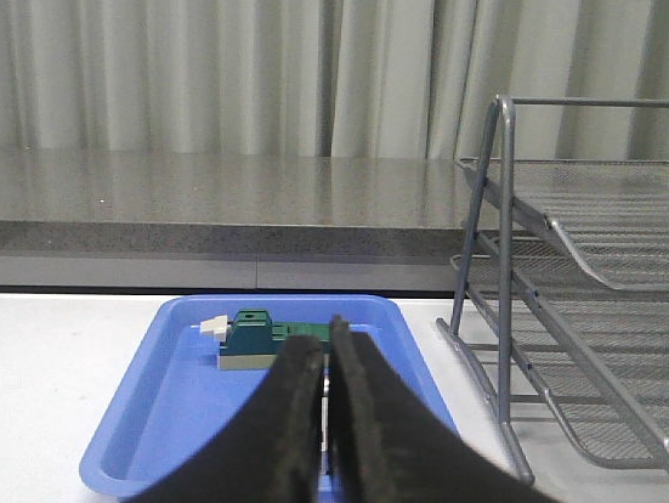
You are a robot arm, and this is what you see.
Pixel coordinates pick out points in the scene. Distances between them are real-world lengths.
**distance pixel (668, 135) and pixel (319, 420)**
143.6 cm

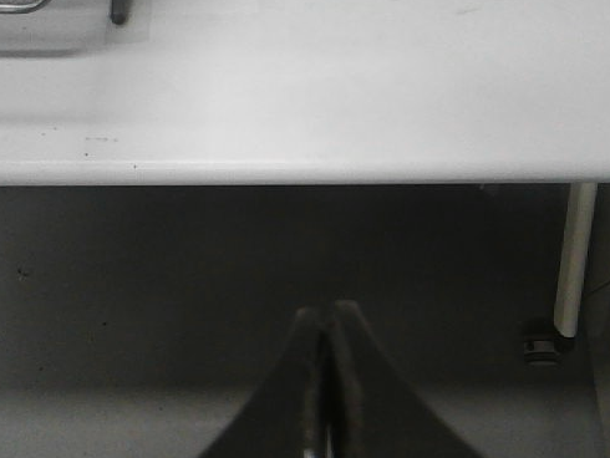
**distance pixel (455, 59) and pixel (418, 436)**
37.5 cm

